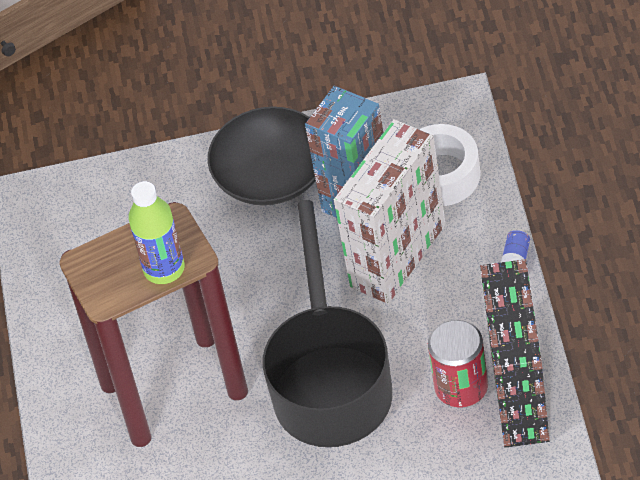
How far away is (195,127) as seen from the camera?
5.407 m

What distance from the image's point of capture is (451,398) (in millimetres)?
3961

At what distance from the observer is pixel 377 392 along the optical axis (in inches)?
154.30

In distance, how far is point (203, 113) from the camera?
5.425 m

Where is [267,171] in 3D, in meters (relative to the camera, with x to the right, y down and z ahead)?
(-0.076, -0.100, 4.261)

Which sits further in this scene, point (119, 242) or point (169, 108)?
point (169, 108)

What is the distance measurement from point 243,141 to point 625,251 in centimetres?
106.9

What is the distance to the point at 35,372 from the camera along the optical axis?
409.9 centimetres

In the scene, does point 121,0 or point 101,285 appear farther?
point 121,0

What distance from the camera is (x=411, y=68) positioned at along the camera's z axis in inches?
213.82

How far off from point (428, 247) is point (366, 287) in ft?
0.380

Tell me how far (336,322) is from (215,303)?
9.11 inches

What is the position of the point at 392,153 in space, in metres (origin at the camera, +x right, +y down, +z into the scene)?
(0.099, -0.118, 3.996)

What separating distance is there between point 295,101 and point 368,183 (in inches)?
57.56

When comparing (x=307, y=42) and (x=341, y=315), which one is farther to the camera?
(x=307, y=42)

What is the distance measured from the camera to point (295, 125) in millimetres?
4280

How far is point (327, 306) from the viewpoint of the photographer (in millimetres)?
3990
